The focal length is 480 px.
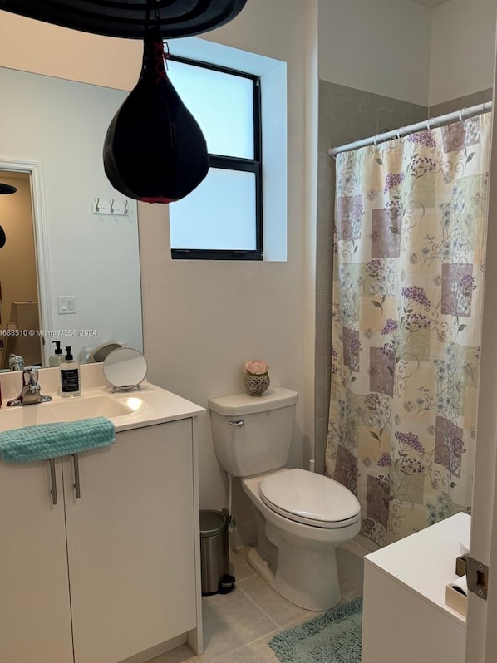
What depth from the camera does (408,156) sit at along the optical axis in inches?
79.0

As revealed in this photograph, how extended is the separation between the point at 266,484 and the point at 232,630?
21.4 inches

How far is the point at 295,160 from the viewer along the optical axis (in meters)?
2.34

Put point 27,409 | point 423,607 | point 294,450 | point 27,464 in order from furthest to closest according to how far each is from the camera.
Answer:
point 294,450 → point 27,409 → point 27,464 → point 423,607

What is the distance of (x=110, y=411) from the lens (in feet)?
5.80

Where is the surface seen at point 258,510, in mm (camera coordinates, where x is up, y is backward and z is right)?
(-804, -2160, 47)

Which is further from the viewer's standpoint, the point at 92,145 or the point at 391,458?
the point at 391,458

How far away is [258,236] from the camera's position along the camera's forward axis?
253 centimetres

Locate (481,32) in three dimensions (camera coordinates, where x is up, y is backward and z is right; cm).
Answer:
(144, -232, 112)

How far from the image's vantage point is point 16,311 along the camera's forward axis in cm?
173

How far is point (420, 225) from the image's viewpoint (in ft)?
6.52

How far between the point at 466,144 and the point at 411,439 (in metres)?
1.22

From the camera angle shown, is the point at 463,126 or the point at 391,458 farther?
the point at 391,458

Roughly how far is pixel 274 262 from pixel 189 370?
2.16ft

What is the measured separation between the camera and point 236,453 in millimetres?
2118

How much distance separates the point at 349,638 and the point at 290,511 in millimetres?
497

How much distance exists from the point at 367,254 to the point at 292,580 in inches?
56.8

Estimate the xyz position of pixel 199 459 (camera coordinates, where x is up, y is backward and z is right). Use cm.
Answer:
(-58, -219, -22)

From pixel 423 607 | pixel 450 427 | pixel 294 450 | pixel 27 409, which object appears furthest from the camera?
pixel 294 450

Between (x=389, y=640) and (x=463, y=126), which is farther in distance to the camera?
(x=463, y=126)

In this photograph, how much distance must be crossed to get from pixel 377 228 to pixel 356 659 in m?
1.70

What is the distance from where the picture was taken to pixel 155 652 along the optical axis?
170cm

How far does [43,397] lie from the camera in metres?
1.75
